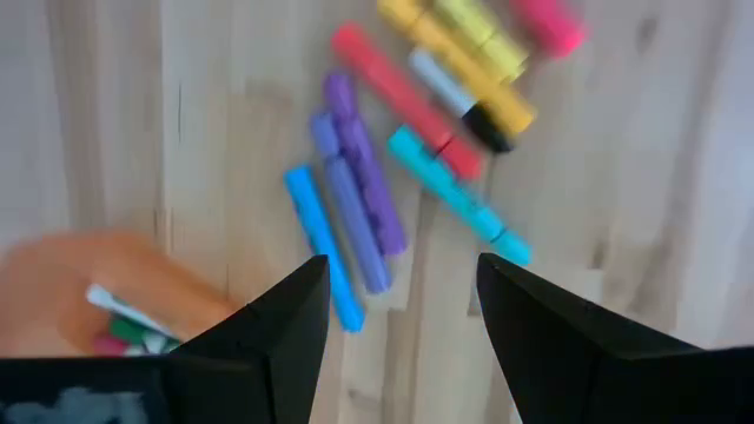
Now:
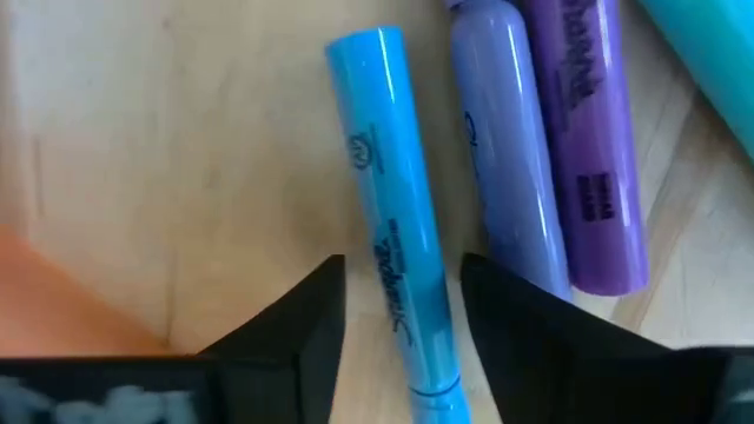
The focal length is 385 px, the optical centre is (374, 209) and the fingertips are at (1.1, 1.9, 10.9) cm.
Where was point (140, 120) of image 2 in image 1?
[216, 205]
